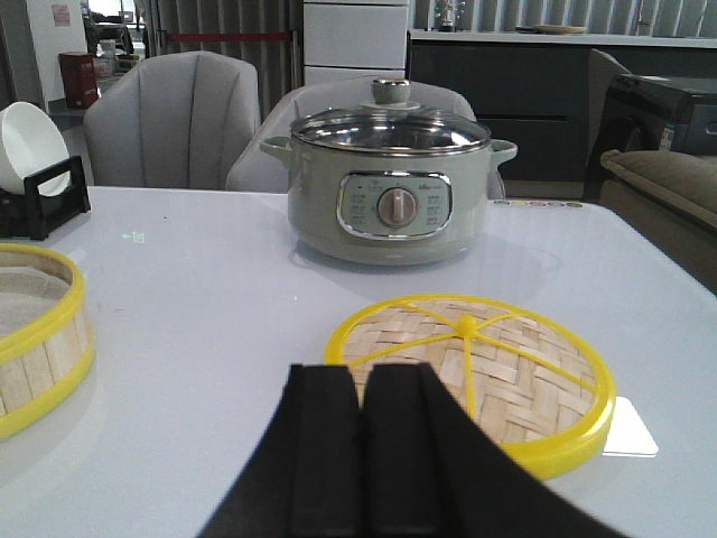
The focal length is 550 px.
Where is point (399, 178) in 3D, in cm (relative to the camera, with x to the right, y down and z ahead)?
(4.5, -7.9, 56.0)

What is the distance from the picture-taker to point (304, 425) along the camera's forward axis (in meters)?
0.096

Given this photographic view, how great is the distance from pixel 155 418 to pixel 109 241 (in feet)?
1.186

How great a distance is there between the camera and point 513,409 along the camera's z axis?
367mm

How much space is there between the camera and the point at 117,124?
1.443m

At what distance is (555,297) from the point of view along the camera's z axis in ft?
1.908

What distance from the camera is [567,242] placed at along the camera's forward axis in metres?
0.730

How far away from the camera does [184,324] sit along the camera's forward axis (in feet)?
1.671

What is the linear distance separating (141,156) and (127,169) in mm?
54

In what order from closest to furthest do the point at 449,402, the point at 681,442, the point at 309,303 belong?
the point at 449,402 → the point at 681,442 → the point at 309,303

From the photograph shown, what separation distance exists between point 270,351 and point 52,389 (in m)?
0.163

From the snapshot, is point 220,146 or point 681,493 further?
point 220,146

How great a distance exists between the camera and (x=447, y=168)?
1.886 feet

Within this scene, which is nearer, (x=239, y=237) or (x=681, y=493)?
(x=681, y=493)

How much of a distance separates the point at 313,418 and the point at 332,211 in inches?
19.58

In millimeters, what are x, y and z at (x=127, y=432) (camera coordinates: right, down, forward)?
(-155, 119, 378)

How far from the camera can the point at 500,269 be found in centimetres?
64.4

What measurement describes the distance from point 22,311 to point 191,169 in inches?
43.02

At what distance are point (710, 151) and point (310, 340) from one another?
64.71 inches

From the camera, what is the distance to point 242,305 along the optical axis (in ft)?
1.792

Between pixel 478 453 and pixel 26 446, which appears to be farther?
pixel 26 446

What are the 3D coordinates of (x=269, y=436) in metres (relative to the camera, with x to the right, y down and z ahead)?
(-0.014, 0.030, 0.093)

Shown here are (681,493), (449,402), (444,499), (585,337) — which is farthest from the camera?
(585,337)
